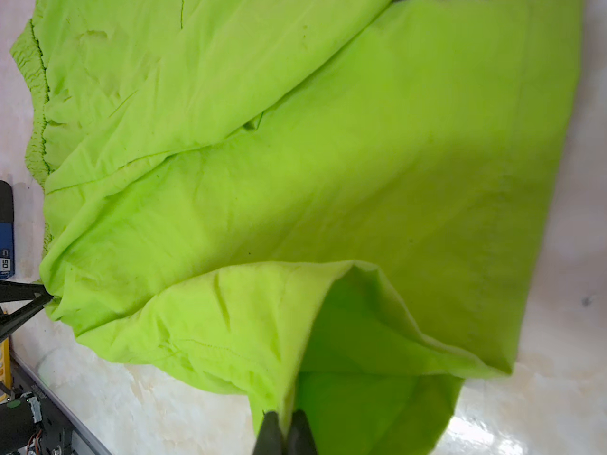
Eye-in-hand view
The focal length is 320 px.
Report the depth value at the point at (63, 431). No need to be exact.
The point at (63, 431) sits 37 centimetres from the camera.
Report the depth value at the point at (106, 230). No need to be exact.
The point at (106, 230) sits 30 centimetres from the camera.
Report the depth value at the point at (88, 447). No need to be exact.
The point at (88, 447) sits 36 centimetres from the camera.
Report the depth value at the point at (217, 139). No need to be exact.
The point at (217, 139) sits 22 centimetres from the camera.
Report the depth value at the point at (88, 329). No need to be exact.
The point at (88, 329) sits 32 centimetres from the camera.
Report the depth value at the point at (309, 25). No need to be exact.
The point at (309, 25) sits 18 centimetres from the camera.
